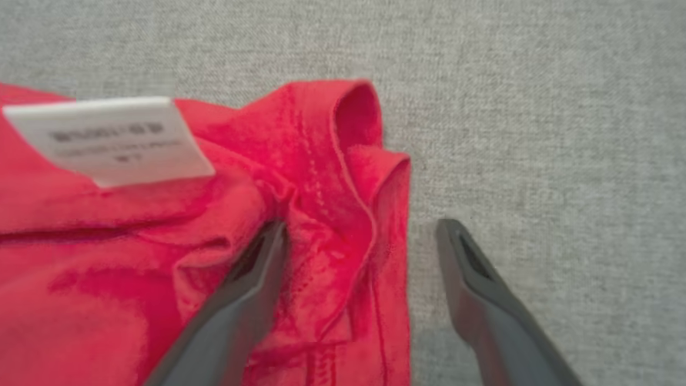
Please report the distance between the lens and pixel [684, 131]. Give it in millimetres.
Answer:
Approximately 94 millimetres
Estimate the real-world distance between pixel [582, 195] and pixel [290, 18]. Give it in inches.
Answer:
Approximately 4.1 inches
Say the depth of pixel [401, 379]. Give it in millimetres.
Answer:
Approximately 89 millimetres
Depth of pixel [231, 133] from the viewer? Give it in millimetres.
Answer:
Approximately 107 millimetres
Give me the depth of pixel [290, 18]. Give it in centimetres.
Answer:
Approximately 12.8 centimetres
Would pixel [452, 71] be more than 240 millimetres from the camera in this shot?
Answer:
No
